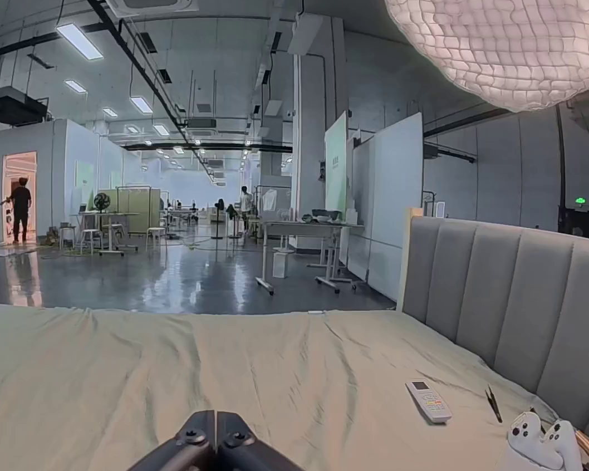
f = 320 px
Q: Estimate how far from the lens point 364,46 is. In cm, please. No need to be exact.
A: 647 cm.
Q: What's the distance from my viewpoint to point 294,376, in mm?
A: 623 mm.
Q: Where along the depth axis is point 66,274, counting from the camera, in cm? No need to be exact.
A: 340 cm.
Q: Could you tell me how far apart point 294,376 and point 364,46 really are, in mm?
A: 7639 mm.
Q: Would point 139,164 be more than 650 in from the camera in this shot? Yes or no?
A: No.
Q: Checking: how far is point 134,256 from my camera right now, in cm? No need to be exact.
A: 479 cm.
